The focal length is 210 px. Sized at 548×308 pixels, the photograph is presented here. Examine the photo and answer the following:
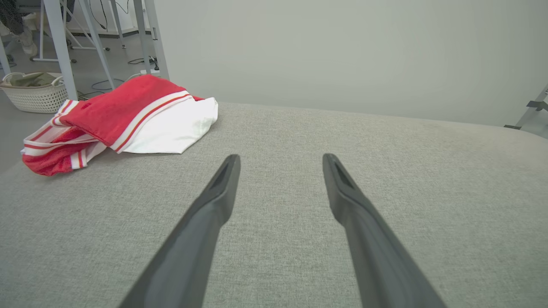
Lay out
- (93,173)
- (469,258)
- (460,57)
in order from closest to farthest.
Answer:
(469,258) → (93,173) → (460,57)

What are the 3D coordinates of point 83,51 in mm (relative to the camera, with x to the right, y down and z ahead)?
(-1870, -935, 1972)

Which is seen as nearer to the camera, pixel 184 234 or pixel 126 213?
pixel 184 234

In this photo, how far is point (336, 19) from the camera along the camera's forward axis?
0.55 metres

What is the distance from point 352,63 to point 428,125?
27.8 cm

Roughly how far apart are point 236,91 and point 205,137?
40.7cm

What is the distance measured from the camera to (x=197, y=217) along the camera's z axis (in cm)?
7.1

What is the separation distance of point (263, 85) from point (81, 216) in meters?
0.56

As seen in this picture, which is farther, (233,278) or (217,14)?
(217,14)

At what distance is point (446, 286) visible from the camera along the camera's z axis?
17.8 centimetres

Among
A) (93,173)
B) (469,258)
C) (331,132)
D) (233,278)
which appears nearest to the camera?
(233,278)

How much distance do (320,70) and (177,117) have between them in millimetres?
463

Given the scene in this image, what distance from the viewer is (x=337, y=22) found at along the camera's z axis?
21.58 inches

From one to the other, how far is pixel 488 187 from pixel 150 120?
0.49 meters

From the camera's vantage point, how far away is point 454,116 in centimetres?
66.3

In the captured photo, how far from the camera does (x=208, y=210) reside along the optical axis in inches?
2.90

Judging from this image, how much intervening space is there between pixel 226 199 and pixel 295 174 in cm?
19.6

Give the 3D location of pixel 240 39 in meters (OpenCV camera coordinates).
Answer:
(-0.094, -0.309, 0.601)

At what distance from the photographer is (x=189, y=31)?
60.0 centimetres

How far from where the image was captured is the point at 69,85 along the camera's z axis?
878mm

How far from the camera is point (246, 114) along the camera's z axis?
0.41m

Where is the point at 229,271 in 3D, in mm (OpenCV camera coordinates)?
(-38, 109, 180)

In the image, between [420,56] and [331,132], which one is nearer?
[331,132]
